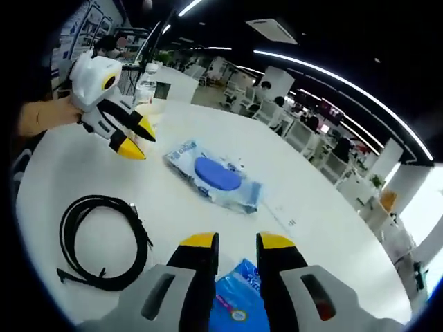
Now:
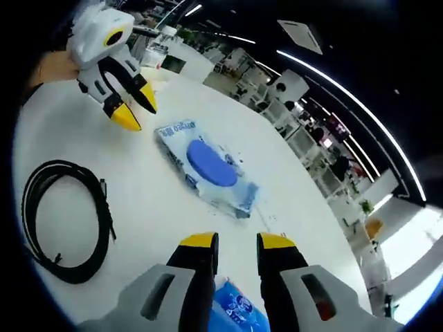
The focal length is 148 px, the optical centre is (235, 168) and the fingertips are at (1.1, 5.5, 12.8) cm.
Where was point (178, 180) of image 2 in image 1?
[192, 193]
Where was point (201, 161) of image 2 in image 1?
[208, 173]
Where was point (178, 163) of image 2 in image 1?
[190, 179]
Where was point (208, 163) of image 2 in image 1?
[213, 174]
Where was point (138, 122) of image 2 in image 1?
[142, 152]
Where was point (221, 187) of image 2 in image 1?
[229, 191]
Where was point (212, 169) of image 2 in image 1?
[218, 177]
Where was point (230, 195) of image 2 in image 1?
[237, 196]
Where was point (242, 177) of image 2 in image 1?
[245, 179]
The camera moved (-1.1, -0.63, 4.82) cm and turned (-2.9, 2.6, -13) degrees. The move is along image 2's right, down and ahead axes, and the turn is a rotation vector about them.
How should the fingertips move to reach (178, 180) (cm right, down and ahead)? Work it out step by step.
Match in image 1: (192, 193)
Lens distortion: small
Corrected for the turn = (192, 193) rotated by (2.9, -2.6, 13) degrees = (181, 175)
Disparity in y = 175 − 180 = -5 px, too small to triangulate
Depth ≈ 21.2 cm
Right of the camera ≈ -8.7 cm
Down from the camera ≈ 1.9 cm
From the fingertips = (right, down, depth) − fingertips = (-8.7, 1.9, 21.2) − (1.1, 5.5, 12.8) = (-9.8, -3.6, 8.4) cm
Is that point where the fingertips would close? no
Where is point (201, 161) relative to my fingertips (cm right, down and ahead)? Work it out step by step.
Match in image 1: (208, 173)
Lens distortion: small
Corrected for the turn = (208, 173) rotated by (2.9, -2.6, 13) degrees = (201, 159)
Disparity in y = 159 − 161 = -2 px, too small to triangulate
Depth ≈ 24.8 cm
Right of the camera = (x − centre x) × depth / focal length = (201 − 235) × 24.8 / 148 = -5.7 cm
Down from the camera = (y − centre y) × depth / focal length = (161 − 168) × 24.8 / 148 = -1.2 cm
From the fingertips = (right, down, depth) − fingertips = (-5.7, -1.2, 24.8) − (1.1, 5.5, 12.8) = (-6.8, -6.7, 12.0) cm
Is that point where the fingertips would close? no
